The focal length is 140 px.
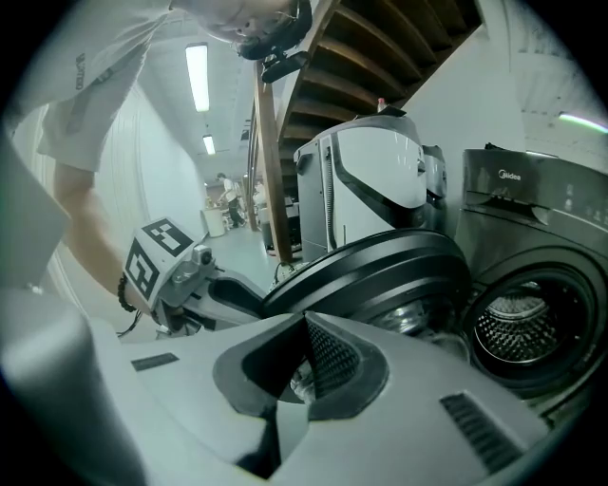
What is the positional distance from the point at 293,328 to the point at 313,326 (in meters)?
0.015

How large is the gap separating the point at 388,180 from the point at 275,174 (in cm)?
106.6

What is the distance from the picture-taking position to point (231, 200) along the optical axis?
10.892 ft

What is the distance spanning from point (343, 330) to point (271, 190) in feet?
4.527

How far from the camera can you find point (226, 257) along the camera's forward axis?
1.820m

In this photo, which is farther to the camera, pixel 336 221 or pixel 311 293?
pixel 336 221

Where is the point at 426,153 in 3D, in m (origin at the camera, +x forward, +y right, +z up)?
(0.765, 0.869, 0.643)

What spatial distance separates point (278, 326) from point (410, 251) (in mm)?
151

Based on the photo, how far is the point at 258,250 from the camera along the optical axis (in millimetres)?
1979

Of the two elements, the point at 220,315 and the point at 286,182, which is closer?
the point at 220,315

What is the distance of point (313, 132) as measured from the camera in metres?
1.233

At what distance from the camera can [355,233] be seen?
59.4cm

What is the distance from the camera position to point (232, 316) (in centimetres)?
13.7

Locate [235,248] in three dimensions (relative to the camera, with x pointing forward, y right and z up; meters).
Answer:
(2.127, -1.117, -0.102)

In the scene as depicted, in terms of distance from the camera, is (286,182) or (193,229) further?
(193,229)

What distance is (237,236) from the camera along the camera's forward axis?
2690 mm

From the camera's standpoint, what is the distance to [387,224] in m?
0.500

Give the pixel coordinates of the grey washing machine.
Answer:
(532, 210)
